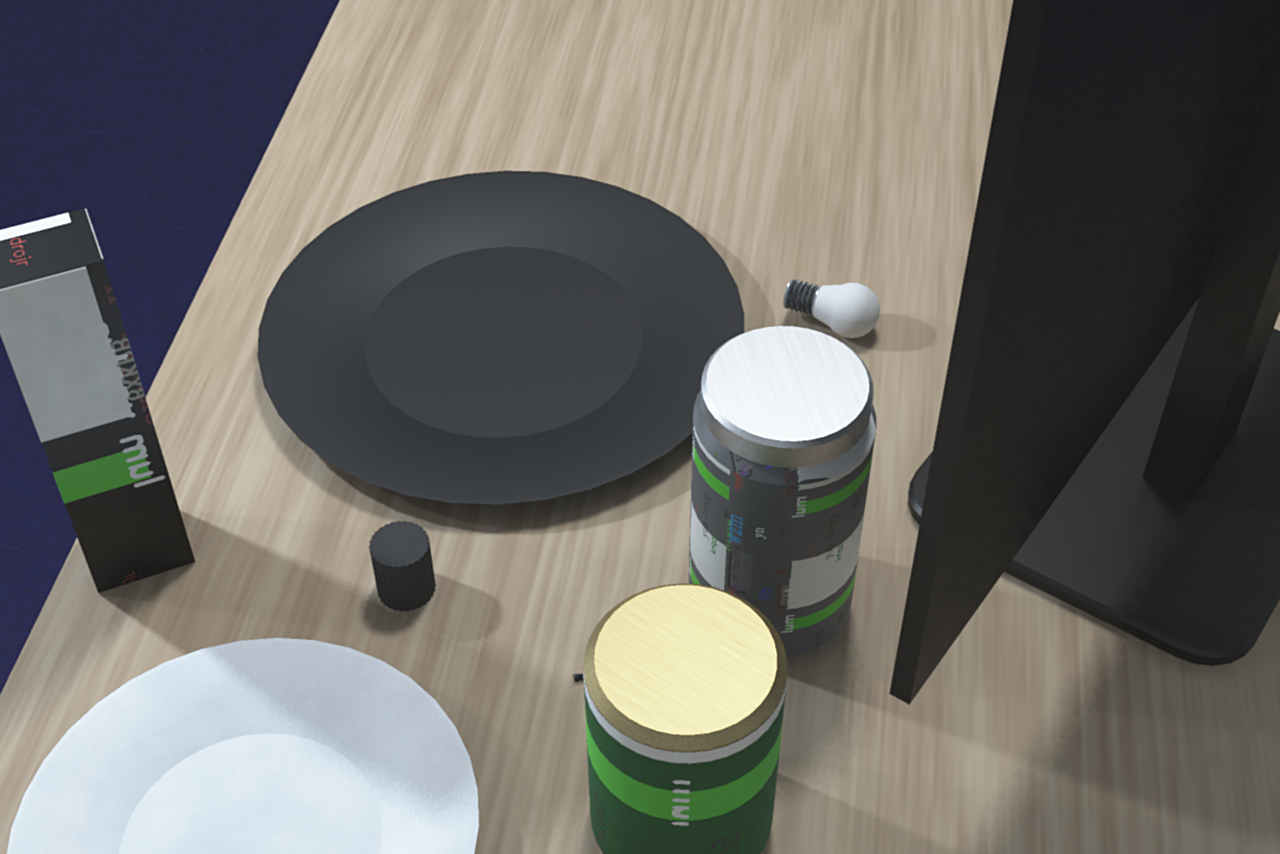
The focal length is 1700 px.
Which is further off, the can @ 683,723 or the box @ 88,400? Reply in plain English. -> From the camera's viewpoint, the farther of the can @ 683,723 and the box @ 88,400 is the box.
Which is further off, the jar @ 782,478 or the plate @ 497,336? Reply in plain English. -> From the camera's viewpoint, the farther of the jar @ 782,478 and the plate @ 497,336 is the plate.
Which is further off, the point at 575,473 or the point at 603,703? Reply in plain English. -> From the camera's viewpoint, the farther of the point at 575,473 and the point at 603,703 is the point at 575,473.
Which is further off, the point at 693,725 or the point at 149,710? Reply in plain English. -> From the camera's viewpoint, the farther of the point at 693,725 and the point at 149,710 is the point at 149,710.
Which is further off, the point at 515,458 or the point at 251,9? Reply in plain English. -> From the camera's viewpoint, the farther of the point at 515,458 and the point at 251,9 is the point at 251,9.
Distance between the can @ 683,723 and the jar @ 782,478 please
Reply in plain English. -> Measured in 3D, the distance from the can @ 683,723 to the jar @ 782,478 is 11.3 centimetres.
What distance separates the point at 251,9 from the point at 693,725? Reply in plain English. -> As the crow flies, the point at 251,9 to the point at 693,725 is 195.8 centimetres.
